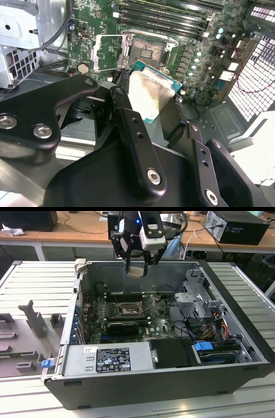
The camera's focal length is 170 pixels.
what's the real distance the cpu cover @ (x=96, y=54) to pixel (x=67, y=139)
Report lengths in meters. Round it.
0.13m
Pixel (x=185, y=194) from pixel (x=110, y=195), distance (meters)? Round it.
0.03m
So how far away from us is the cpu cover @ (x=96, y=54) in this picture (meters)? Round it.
0.27m
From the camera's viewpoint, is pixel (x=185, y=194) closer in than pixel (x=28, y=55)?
yes
